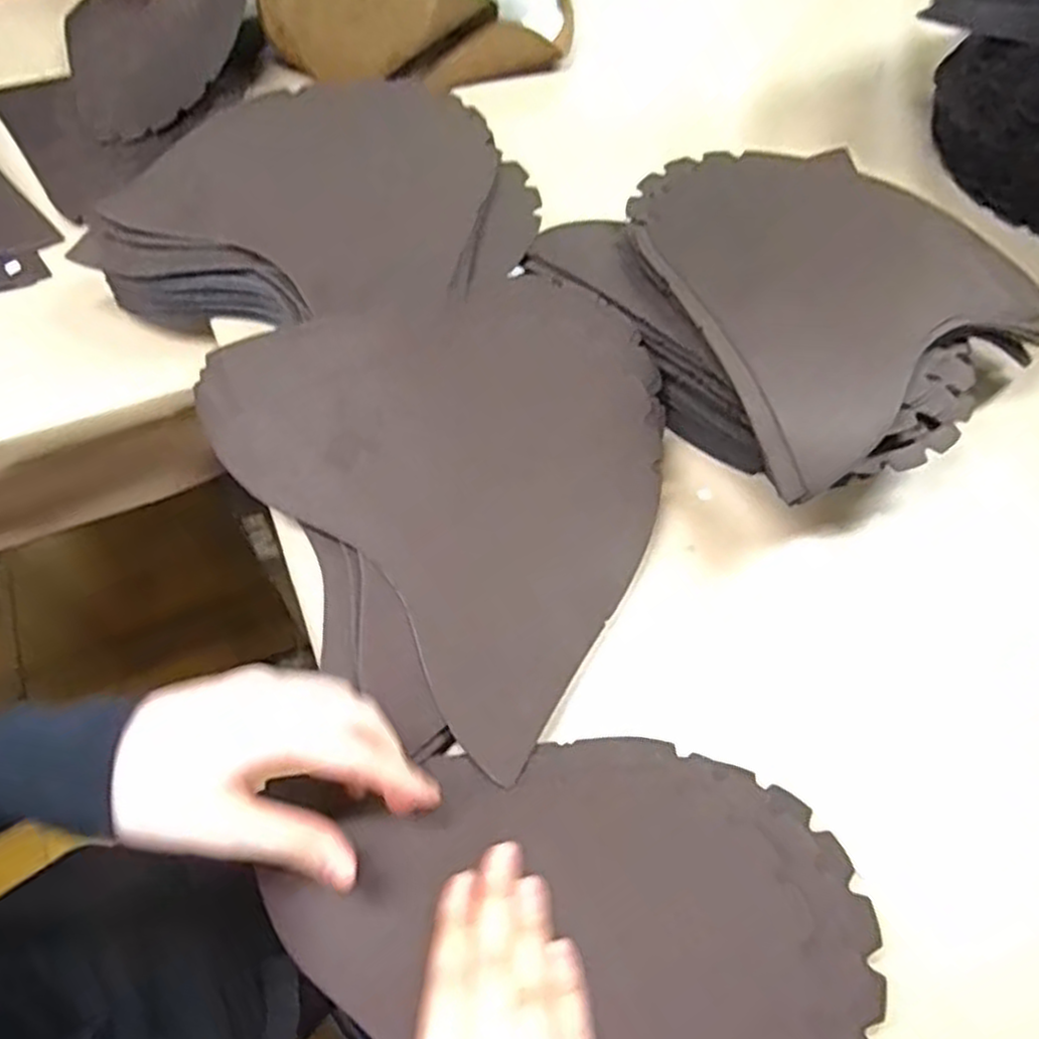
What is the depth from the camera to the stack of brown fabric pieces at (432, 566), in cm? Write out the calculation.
Opposite edges: (506, 281), (506, 787)
Real span parallel to the image plane ~ 29.1 cm
Span in the image = 787 - 281 = 506 px
Focal length ~ 770 px
Depth = focal length * real span / span in the image = 770 * 29.1 / 506 = 44.3 cm
